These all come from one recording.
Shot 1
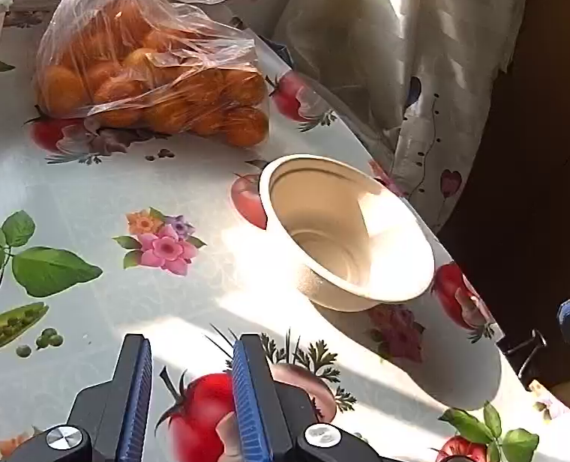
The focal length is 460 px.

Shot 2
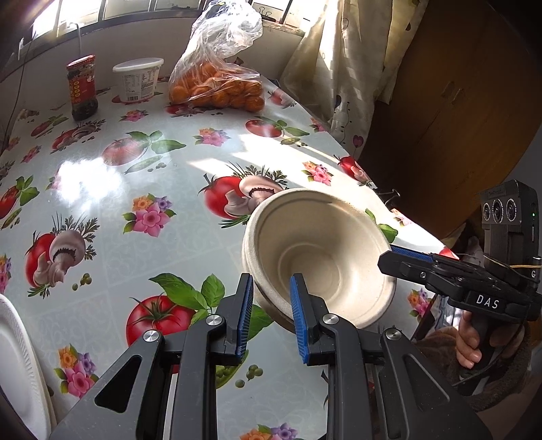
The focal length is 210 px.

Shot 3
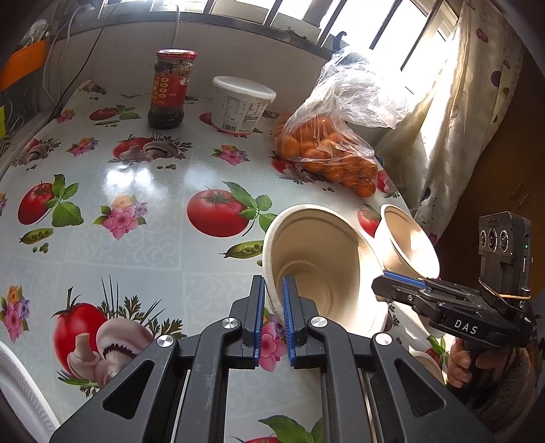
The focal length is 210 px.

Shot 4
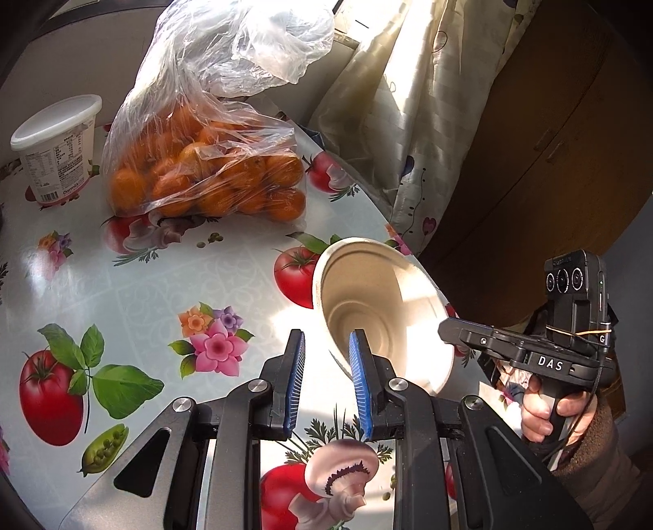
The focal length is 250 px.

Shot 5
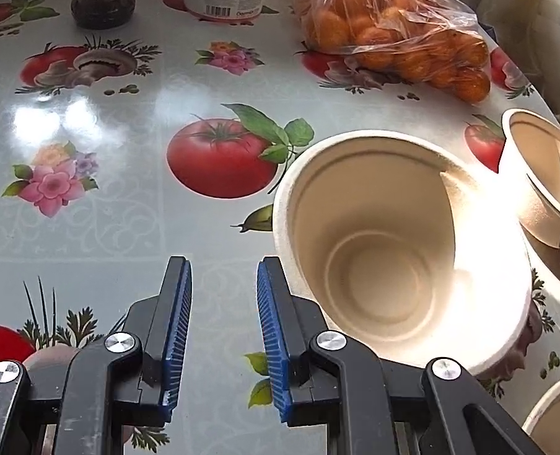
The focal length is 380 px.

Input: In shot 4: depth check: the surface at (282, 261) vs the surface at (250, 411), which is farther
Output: The surface at (282, 261)
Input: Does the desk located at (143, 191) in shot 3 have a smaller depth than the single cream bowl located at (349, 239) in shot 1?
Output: Yes
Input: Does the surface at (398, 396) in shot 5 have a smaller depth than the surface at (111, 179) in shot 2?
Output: Yes
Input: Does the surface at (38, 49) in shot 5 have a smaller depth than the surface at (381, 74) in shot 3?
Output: No
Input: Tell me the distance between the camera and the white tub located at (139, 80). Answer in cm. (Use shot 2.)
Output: About 28.1 centimeters
